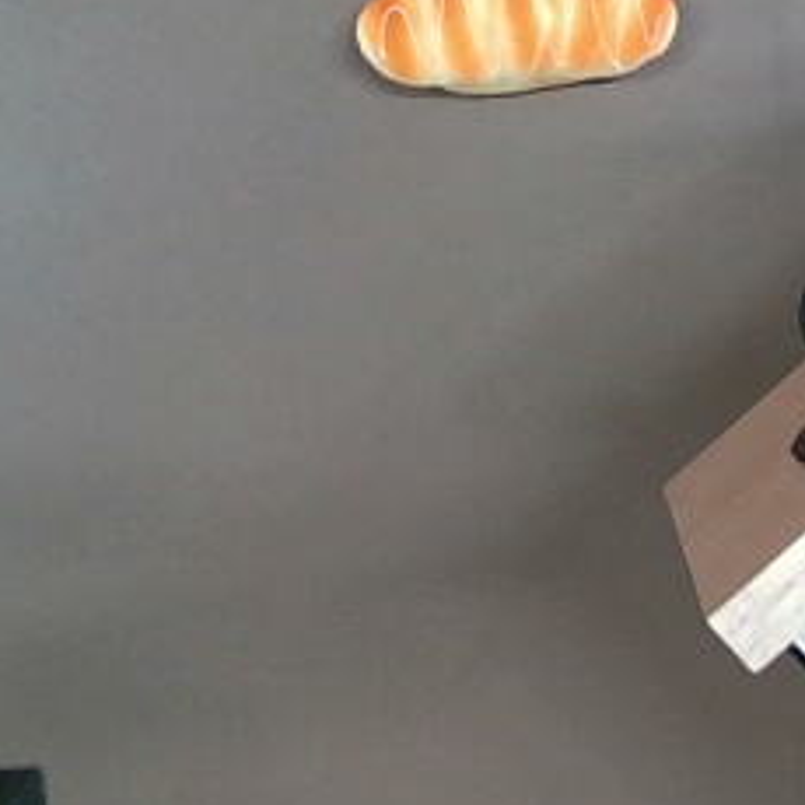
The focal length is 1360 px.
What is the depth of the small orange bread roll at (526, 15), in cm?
57.0
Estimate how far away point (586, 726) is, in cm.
61.1
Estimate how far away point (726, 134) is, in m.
0.594
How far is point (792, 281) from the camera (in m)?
0.598
